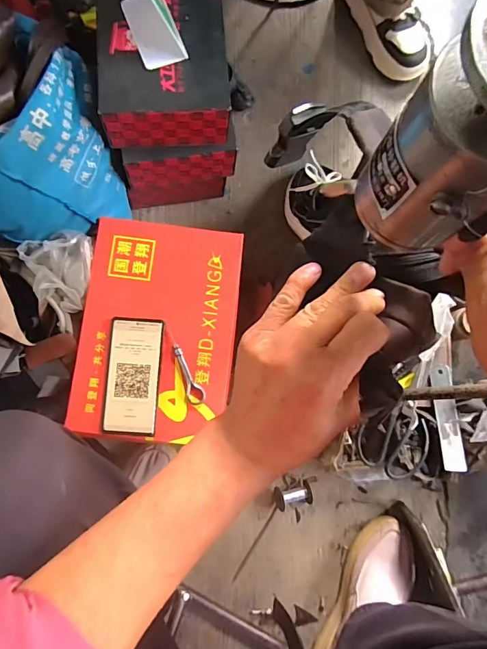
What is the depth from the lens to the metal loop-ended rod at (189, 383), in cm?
57.2
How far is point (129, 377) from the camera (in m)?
0.578
